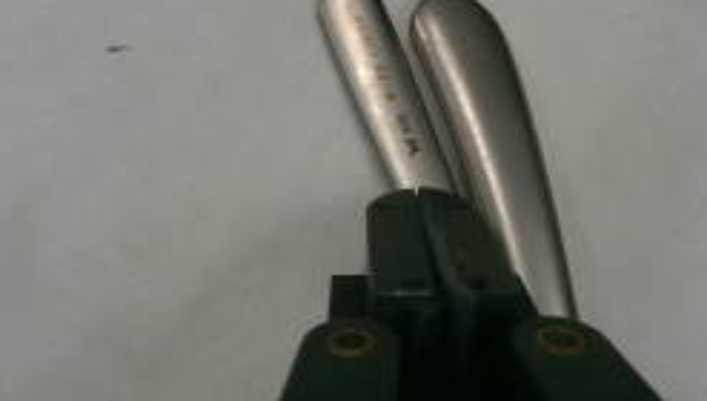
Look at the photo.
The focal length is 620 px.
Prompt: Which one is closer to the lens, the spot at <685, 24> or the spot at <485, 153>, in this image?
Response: the spot at <485, 153>

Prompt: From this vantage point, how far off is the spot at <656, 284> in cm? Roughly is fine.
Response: approx. 12 centimeters

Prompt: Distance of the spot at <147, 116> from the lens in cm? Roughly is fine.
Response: approx. 11 centimeters

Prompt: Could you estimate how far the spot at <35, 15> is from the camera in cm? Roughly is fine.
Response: approx. 11 centimeters

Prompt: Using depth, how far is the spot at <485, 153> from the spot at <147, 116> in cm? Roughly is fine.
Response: approx. 6 centimeters

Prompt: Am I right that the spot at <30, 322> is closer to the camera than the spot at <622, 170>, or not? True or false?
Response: true

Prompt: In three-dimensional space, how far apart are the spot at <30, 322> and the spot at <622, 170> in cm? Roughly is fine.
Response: approx. 11 centimeters

